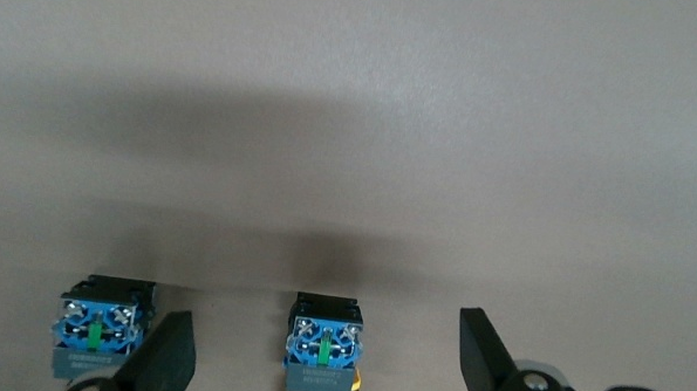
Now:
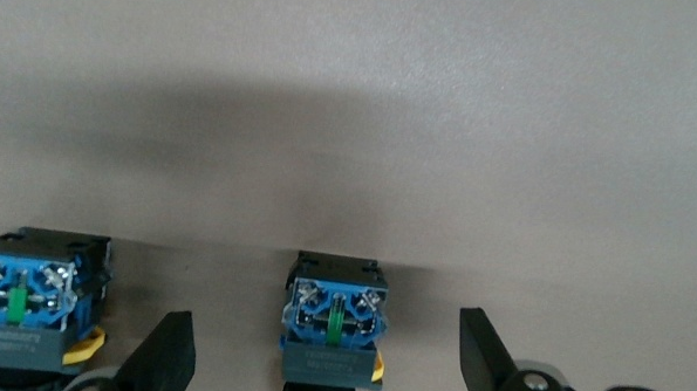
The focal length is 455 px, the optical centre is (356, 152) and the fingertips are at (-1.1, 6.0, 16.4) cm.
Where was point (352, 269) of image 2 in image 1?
[337, 308]
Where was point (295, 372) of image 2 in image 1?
[294, 385]
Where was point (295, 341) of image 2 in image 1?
[295, 362]
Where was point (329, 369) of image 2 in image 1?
[320, 382]
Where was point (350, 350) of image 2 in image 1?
[335, 369]
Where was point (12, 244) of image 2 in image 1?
[87, 290]
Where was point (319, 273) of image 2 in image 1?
[313, 312]
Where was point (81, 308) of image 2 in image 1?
[138, 338]
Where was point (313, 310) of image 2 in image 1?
[309, 339]
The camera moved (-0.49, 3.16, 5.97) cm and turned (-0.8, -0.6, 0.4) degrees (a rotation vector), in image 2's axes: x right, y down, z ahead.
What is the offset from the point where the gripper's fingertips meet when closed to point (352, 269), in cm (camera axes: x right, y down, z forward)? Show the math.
In image 1: (337, 308)
Lens distortion: small
Without the rotation = (337, 308) rotated by (0.8, 0.6, -0.4) degrees = (343, 301)
Shift in y = 301 - 269 = 32 px
Pixels from centre = 301 - 152 = 149 px
Depth = (focal length · move down - pixels from centre · move ahead) / shift = (455 · 3.16 - 149 · 5.97) / 32 = (1437.8 - 889.53) / 32 = 548.27 / 32 = 17.1 cm
Right of the camera = (x - centre x) · depth / focal length = (352 - 356) · 17.1 / 455 = -0.2 cm
Down from the camera = (y - centre y) · depth / focal length = (269 - 152) · 17.1 / 455 = 4.4 cm
From the fingertips = (right, down, depth) - fingertips = (-0.2, 4.4, 17.1) - (-1.1, 6.0, 16.4) = (0.9, -1.6, 0.7) cm
Between the fingers? maybe
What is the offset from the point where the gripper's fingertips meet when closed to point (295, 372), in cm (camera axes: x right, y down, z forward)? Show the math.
In image 1: (294, 385)
Lens distortion: small
Without the rotation = (294, 385) rotated by (0.8, 0.6, -0.4) degrees = (301, 377)
Shift in x = 301 - 295 = 6 px, too small to triangulate
Estimated depth ≈ 15.9 cm
Right of the camera = (x - centre x) · depth / focal length = (295 - 356) · 15.9 / 455 = -2.1 cm
Down from the camera = (y - centre y) · depth / focal length = (372 - 152) · 15.9 / 455 = 7.7 cm
From the fingertips = (right, down, depth) - fingertips = (-2.1, 7.7, 15.9) - (-1.1, 6.0, 16.4) = (-1.0, 1.7, -0.5) cm
Between the fingers? maybe
